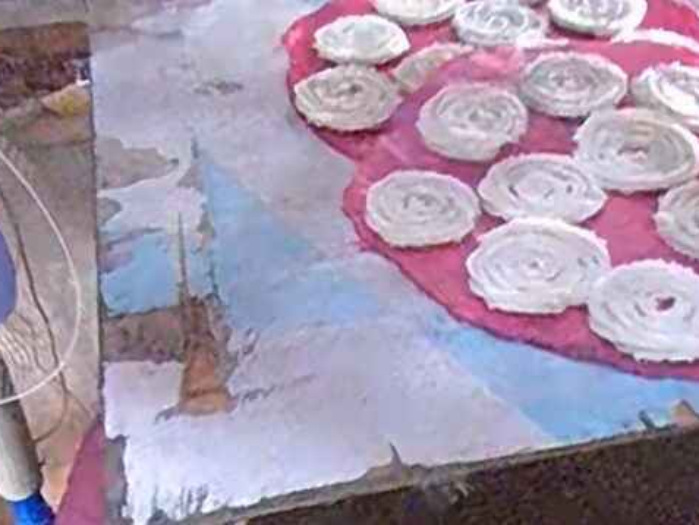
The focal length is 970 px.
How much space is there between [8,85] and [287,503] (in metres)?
0.827

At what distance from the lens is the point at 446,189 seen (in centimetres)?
63.1

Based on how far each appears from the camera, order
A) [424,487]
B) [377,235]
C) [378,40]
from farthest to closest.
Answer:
[378,40] → [377,235] → [424,487]

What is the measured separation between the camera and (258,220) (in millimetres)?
625

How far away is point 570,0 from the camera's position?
0.814 metres

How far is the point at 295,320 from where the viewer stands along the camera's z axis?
560 millimetres

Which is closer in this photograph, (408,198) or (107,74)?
(408,198)

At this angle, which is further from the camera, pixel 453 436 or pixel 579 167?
pixel 579 167

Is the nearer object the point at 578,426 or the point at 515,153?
the point at 578,426

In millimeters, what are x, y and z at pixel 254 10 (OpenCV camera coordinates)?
(-83, -219, 844)

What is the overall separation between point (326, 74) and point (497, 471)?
38.6cm

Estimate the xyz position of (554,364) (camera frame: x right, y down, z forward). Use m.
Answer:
(0.110, 0.055, 0.521)

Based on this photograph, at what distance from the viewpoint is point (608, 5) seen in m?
0.805

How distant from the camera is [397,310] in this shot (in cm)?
55.7

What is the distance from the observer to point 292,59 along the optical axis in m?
0.781

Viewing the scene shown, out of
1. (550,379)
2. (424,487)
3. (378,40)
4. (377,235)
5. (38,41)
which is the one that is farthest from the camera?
(38,41)

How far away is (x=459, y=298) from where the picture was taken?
554mm

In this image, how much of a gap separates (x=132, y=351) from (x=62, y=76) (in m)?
0.707

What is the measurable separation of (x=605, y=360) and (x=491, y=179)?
0.537 ft

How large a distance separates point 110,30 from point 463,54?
306mm

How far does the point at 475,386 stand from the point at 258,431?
0.115 meters

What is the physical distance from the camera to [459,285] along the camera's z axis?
56.0 cm

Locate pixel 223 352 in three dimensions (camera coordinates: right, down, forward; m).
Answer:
(-0.070, 0.050, 0.535)
